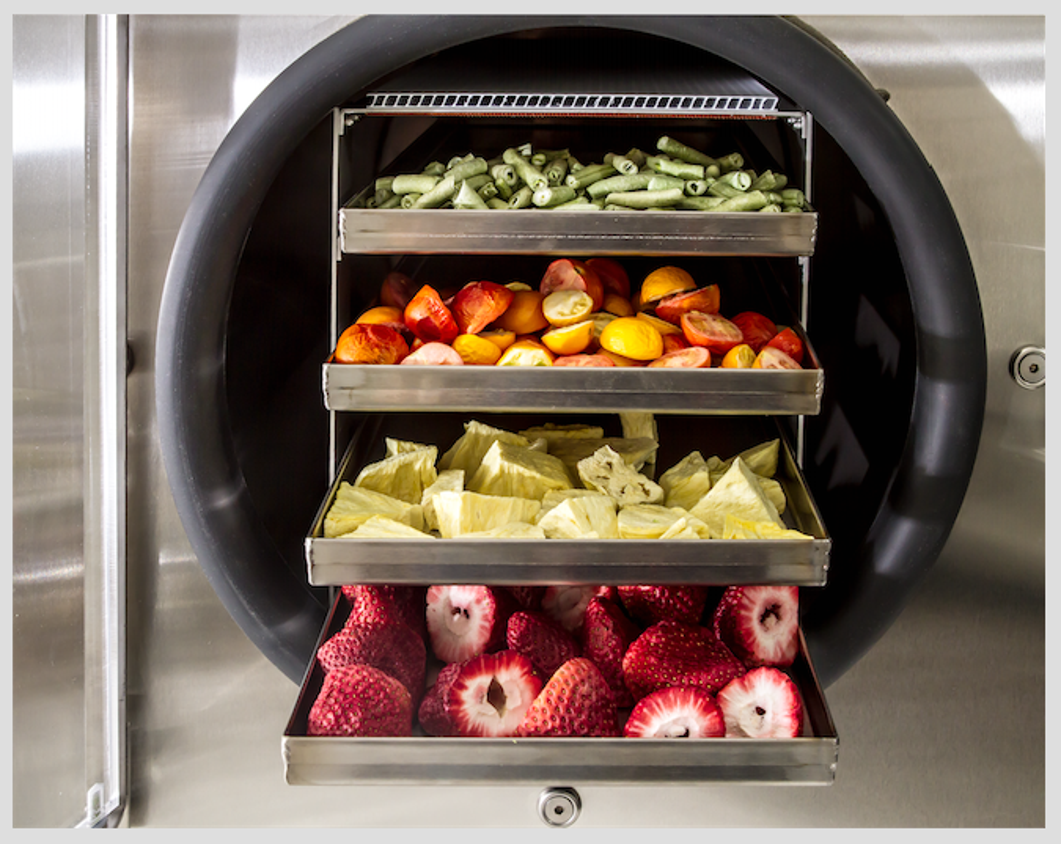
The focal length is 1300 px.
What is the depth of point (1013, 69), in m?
0.564
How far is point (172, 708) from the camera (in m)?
0.594
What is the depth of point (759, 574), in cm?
46.8
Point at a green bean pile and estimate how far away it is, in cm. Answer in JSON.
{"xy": [591, 183], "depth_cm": 51.7}
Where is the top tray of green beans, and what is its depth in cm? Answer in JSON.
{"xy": [585, 206], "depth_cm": 49.2}
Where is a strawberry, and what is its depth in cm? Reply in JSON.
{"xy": [678, 659], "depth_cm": 48.3}
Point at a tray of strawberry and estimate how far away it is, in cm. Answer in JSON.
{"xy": [561, 689], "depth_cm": 46.5}
